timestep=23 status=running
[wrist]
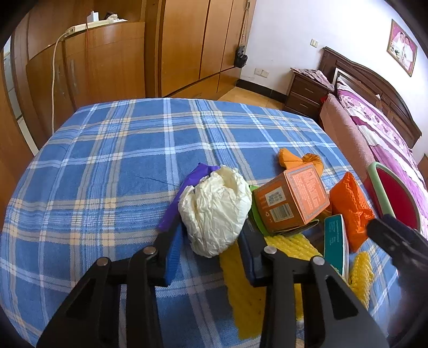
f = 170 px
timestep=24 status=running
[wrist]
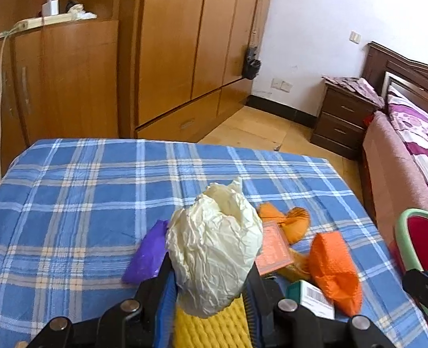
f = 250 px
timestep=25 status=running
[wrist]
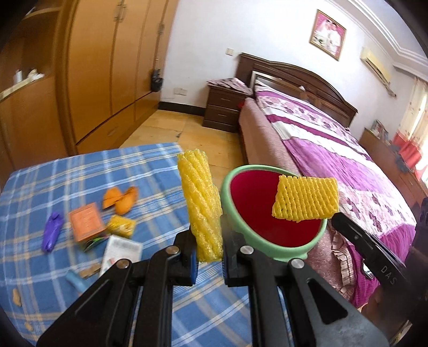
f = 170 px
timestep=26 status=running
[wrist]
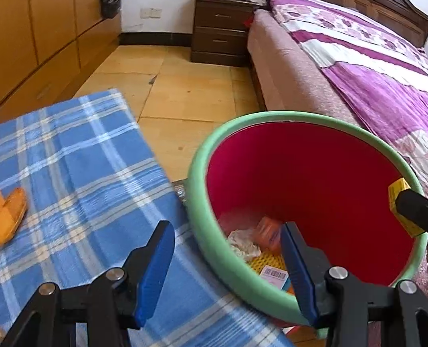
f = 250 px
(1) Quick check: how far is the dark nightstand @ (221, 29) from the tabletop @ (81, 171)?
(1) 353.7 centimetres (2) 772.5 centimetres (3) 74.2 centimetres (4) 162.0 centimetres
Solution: (4) 162.0 centimetres
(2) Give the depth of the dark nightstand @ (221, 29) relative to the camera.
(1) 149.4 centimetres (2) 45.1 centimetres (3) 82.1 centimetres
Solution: (1) 149.4 centimetres
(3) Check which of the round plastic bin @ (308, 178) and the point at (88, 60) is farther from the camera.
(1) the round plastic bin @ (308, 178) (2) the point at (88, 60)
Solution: (2) the point at (88, 60)
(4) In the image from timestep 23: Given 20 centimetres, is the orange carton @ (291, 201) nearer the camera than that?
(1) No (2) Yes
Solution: (2) Yes
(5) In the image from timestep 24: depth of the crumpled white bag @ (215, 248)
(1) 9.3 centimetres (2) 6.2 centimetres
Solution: (1) 9.3 centimetres
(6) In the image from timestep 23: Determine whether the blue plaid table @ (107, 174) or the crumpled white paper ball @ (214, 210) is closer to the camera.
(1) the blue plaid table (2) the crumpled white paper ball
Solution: (2) the crumpled white paper ball
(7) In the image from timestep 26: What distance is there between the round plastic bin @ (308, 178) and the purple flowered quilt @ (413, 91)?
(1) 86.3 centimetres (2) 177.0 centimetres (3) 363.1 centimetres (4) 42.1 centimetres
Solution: (1) 86.3 centimetres
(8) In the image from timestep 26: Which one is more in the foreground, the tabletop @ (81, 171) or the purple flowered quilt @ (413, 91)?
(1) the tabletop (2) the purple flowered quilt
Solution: (1) the tabletop
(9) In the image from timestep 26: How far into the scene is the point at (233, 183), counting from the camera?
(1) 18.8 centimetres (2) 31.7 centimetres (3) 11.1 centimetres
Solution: (2) 31.7 centimetres
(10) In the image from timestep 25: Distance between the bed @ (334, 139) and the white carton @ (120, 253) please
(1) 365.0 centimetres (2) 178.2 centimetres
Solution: (2) 178.2 centimetres
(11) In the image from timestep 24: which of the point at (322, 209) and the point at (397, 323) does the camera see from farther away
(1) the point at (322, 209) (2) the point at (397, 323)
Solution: (1) the point at (322, 209)
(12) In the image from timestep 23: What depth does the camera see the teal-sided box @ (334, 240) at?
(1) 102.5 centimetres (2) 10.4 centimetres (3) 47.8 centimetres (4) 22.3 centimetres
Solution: (2) 10.4 centimetres
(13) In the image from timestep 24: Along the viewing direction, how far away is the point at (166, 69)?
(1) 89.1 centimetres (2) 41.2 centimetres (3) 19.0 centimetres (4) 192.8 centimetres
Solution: (1) 89.1 centimetres
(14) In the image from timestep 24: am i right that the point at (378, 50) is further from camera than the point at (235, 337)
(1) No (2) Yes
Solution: (2) Yes
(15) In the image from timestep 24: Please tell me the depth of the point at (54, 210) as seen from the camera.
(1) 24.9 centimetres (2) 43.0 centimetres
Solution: (1) 24.9 centimetres
